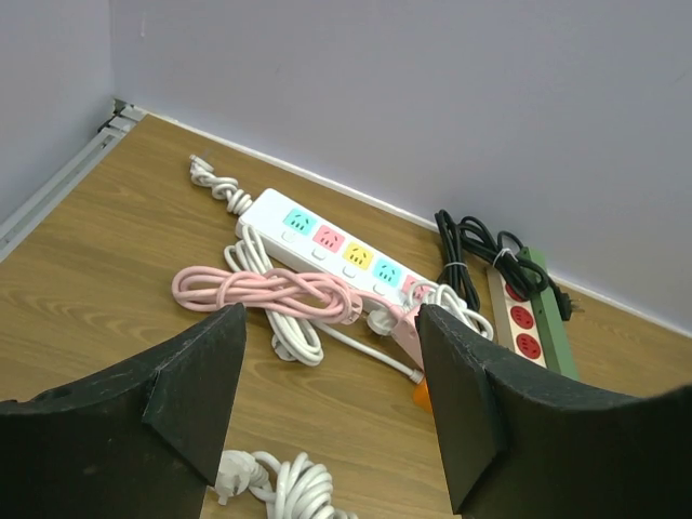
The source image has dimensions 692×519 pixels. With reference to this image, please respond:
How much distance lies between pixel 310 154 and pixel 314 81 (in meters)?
0.108

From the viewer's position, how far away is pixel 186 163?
563 mm

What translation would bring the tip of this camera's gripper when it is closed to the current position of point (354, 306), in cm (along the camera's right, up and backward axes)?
(1.1, -2.6, -29.2)

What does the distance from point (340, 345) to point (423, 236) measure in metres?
0.252

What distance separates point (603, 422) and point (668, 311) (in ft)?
2.917

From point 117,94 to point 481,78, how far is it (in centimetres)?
50.3

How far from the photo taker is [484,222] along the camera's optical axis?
2.187 ft

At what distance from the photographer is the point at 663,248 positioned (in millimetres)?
653

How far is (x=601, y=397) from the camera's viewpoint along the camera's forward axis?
0.069 m

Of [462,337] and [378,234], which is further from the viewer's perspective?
[378,234]

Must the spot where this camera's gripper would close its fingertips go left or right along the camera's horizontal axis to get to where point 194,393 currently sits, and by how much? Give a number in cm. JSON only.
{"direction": "left", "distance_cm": 3.1}

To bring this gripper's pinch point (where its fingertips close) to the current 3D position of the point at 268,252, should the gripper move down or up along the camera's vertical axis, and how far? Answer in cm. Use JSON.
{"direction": "up", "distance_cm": 3.2}

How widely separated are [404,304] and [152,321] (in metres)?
0.276

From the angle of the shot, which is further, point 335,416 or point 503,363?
point 335,416

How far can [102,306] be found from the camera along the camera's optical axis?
1.322 feet

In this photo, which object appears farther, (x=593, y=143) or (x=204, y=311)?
(x=593, y=143)

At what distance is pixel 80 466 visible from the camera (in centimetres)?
5.9

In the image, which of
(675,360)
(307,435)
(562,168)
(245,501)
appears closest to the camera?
(245,501)

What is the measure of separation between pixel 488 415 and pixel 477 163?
1.858 ft

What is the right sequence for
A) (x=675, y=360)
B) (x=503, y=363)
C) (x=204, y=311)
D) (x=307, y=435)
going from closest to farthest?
(x=503, y=363) → (x=307, y=435) → (x=204, y=311) → (x=675, y=360)

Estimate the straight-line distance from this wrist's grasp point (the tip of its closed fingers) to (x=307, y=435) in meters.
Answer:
0.292

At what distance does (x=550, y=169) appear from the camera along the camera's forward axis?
1.920ft

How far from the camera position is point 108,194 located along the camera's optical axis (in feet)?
1.596

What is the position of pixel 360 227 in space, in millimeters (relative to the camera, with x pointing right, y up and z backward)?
(17, 55, -610)

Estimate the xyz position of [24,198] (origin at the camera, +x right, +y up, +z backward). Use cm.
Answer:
(-36.5, 7.5, -47.0)

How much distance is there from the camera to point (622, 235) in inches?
25.41

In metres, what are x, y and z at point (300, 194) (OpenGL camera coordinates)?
(-0.070, 0.102, -0.606)
